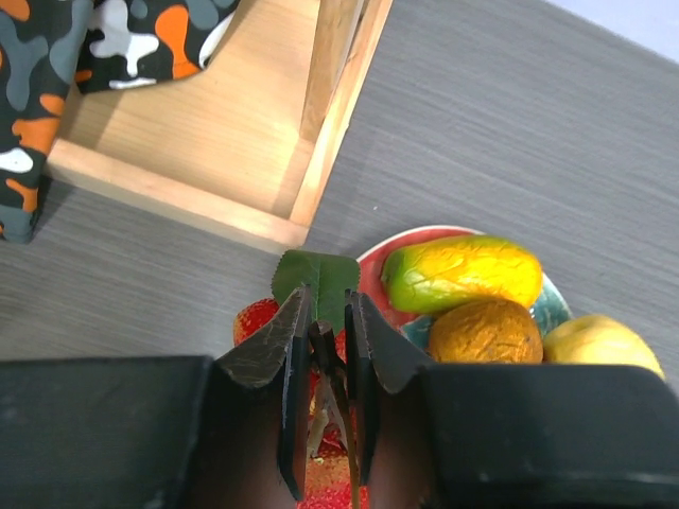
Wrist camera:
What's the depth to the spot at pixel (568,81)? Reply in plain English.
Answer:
The depth is 0.390 meters.
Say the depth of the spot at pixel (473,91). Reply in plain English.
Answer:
It's 0.370 meters away.
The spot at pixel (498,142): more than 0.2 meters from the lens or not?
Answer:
yes
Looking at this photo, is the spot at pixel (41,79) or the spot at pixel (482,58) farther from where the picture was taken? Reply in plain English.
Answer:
I'd go with the spot at pixel (482,58).
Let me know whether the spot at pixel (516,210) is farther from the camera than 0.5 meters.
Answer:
no
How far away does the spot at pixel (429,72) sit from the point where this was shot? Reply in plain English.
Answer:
Close to 0.365 meters.
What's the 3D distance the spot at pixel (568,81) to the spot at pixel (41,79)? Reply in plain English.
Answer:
approx 0.422 meters
